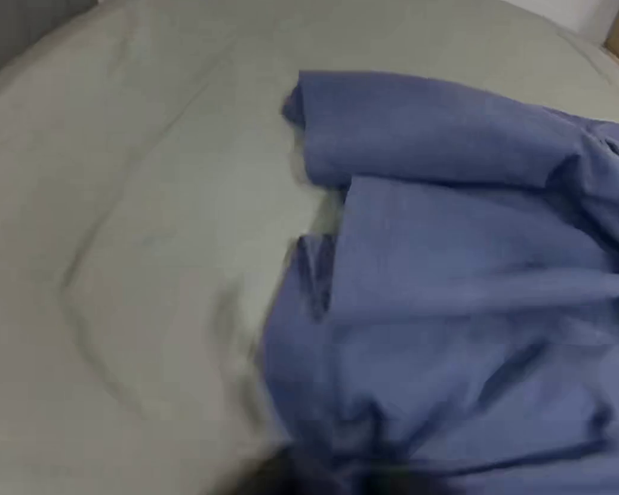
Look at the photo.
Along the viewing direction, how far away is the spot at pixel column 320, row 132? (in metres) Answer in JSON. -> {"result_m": 0.162}
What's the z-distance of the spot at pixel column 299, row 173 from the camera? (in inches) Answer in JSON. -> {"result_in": 7.0}
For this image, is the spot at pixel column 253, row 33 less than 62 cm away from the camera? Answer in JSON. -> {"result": true}
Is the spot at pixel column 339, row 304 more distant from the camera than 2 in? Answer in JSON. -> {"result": true}
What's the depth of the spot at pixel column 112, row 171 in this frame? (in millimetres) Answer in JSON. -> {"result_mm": 186}
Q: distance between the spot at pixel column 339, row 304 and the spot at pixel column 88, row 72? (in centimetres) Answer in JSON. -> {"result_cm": 38.8}
